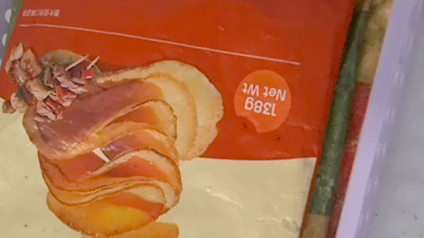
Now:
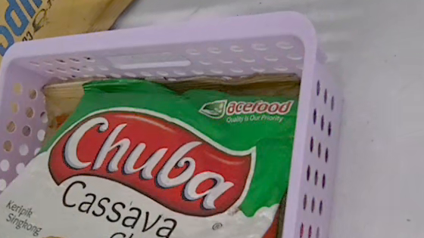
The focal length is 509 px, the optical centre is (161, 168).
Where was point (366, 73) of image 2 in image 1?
out of view
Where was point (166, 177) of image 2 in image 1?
moved
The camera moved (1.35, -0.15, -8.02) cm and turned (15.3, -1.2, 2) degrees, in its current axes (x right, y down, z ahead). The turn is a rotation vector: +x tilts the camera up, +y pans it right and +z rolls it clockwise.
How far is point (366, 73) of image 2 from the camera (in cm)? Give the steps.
Match in image 1: out of view, so can't triangulate
Depth ~ 32.1 cm
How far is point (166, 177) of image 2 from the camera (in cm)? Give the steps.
Match in image 1: it moved, so can't triangulate
Depth ~ 29.9 cm
